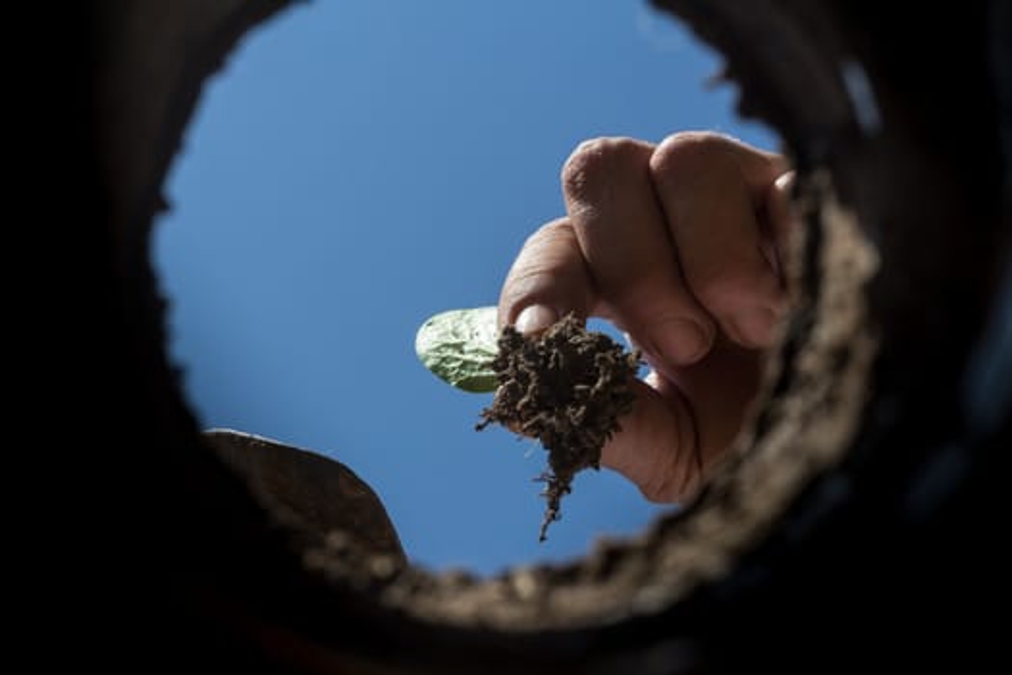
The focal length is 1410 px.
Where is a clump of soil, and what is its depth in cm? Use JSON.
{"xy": [561, 398], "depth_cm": 32.8}
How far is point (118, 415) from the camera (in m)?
0.210
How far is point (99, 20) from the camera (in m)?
0.207
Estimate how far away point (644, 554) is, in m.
0.221
